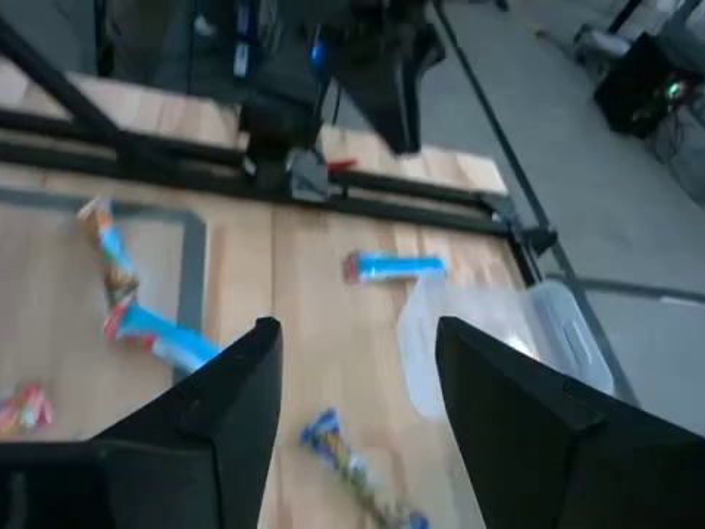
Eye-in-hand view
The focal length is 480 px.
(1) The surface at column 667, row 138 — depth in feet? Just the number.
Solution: 10.6
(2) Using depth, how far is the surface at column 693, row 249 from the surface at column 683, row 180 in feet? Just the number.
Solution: 2.3
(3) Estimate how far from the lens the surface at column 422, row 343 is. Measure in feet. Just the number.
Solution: 1.8
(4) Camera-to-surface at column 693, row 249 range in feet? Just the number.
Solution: 8.4
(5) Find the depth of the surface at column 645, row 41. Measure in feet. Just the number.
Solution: 10.1
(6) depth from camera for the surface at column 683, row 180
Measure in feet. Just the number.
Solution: 10.0
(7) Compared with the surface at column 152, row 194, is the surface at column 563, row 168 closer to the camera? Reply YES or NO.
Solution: NO
